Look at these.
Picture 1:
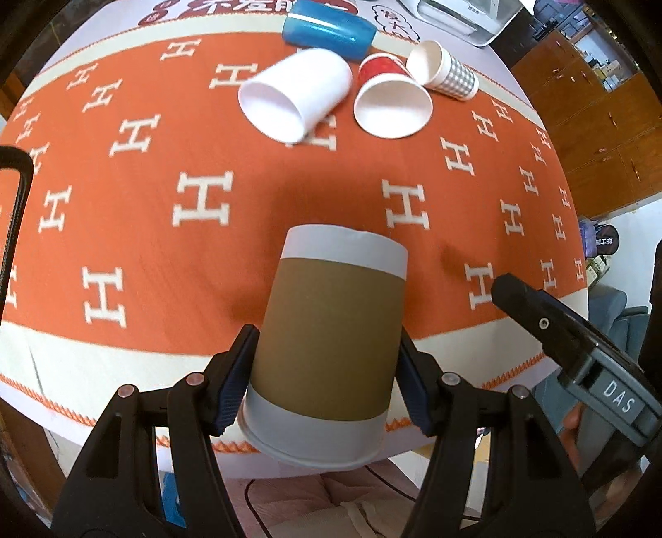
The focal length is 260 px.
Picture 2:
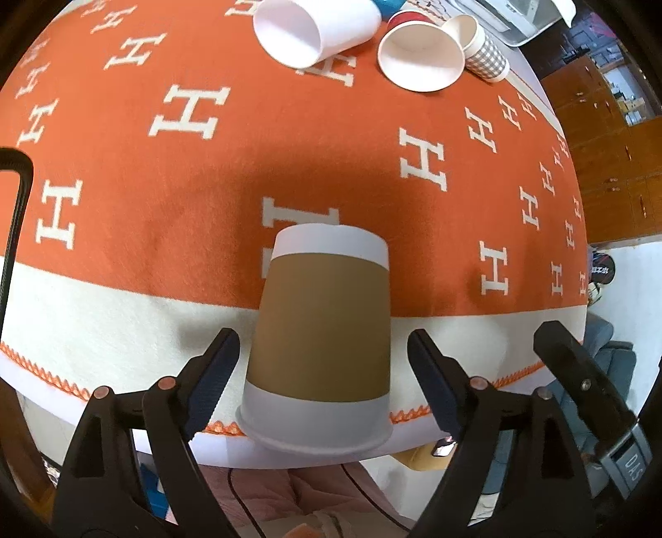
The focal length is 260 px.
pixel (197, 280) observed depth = 12.9 centimetres
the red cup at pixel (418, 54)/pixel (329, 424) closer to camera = Pixel (329, 424)
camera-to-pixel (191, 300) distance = 12.7 centimetres
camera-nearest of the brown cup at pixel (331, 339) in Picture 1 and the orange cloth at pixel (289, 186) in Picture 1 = The brown cup
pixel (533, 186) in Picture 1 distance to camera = 30.5 centimetres
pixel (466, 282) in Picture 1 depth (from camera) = 22.9 centimetres
